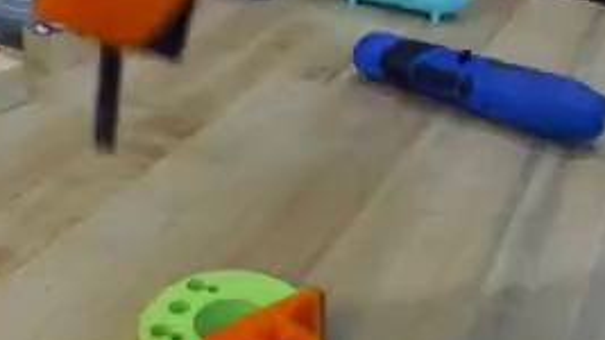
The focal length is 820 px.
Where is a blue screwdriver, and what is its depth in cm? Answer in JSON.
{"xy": [524, 98], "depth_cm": 61.0}
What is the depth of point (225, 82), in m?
0.646
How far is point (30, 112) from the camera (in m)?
0.577
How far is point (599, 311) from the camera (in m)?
0.462
